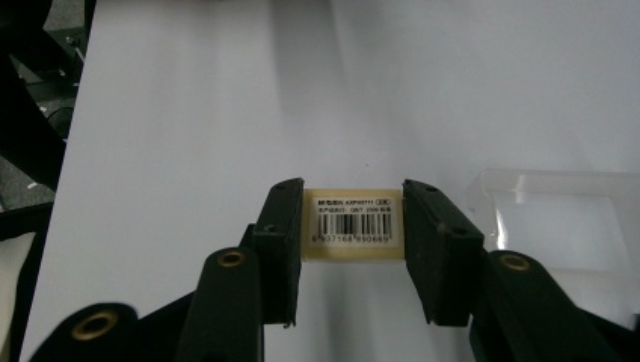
- farther from camera (the barcode label near (352, 223) vs the surface at (129, 249)): the surface at (129, 249)
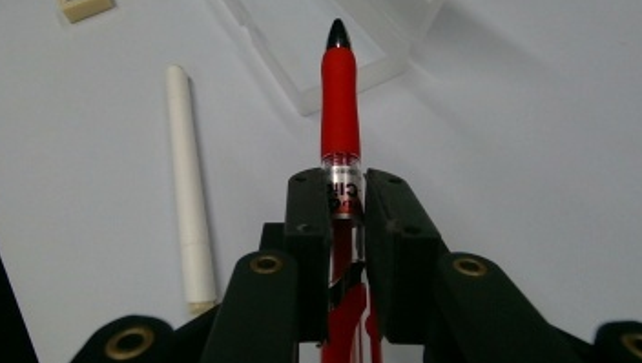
- farther from camera (the red plastic pen near (340, 108) vs the surface at (51, 106)): the surface at (51, 106)
